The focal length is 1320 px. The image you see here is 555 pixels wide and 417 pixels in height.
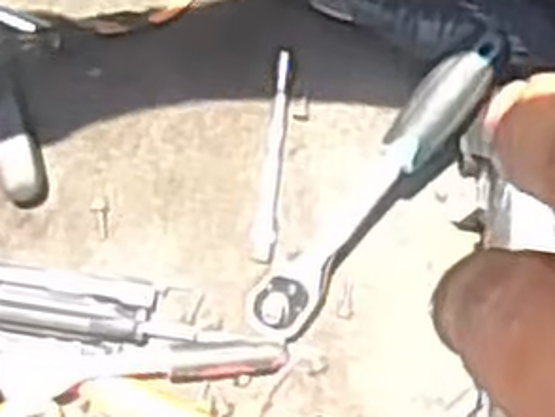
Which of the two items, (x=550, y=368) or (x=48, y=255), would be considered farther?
(x=48, y=255)

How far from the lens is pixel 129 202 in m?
0.74

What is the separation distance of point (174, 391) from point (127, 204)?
107 mm

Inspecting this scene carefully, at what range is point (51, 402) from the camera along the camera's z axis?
714mm

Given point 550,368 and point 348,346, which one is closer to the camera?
point 550,368

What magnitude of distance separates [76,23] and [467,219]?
24.6 cm

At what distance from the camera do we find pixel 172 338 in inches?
28.71

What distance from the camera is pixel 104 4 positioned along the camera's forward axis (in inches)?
29.50

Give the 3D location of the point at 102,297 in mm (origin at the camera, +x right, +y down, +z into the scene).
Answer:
(-97, 49, 730)

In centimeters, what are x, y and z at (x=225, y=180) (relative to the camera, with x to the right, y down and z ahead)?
(-3.0, -1.6, 74.9)

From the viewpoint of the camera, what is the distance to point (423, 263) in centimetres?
75.6

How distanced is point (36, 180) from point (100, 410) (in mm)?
131

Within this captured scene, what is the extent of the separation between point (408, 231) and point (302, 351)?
95 millimetres

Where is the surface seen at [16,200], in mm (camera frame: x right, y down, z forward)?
(-146, -4, 730)

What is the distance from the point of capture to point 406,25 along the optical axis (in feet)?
2.34

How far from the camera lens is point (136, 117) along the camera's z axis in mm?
746

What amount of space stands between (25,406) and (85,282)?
0.07 metres

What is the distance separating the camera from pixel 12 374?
71.5cm

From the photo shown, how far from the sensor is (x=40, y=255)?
731 mm

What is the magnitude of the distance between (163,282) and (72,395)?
79 mm

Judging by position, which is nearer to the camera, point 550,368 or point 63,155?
point 550,368
